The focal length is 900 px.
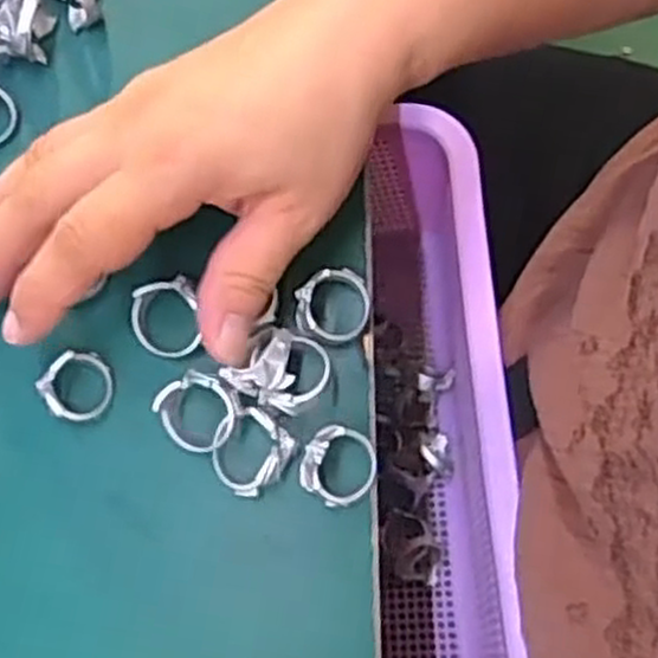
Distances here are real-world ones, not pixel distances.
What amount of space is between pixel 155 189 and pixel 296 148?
0.138ft

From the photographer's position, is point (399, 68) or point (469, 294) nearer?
point (399, 68)

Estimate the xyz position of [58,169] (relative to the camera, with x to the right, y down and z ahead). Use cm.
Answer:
(-8.1, -4.8, 26.8)

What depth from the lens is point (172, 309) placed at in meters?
0.30

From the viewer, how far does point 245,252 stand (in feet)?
0.90

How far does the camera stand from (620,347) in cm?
25.3

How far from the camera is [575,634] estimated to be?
24.5 cm

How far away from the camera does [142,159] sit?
0.840 ft

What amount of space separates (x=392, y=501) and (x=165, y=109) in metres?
0.23

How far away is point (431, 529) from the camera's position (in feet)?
1.39

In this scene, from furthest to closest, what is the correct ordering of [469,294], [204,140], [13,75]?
1. [469,294]
2. [13,75]
3. [204,140]

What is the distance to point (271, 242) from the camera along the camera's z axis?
0.27 metres

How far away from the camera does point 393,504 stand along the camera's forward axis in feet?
1.40

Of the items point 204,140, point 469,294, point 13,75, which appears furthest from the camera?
point 469,294

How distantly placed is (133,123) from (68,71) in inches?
3.42

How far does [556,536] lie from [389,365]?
0.18m

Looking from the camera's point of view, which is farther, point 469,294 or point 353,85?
point 469,294

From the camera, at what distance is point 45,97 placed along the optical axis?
32.7 cm

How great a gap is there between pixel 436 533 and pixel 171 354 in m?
0.18

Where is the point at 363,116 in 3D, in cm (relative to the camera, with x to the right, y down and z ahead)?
(1.0, -6.4, 26.8)

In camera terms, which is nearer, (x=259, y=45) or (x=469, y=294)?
(x=259, y=45)

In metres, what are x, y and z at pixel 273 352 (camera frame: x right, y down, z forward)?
(-0.017, 0.007, 0.283)
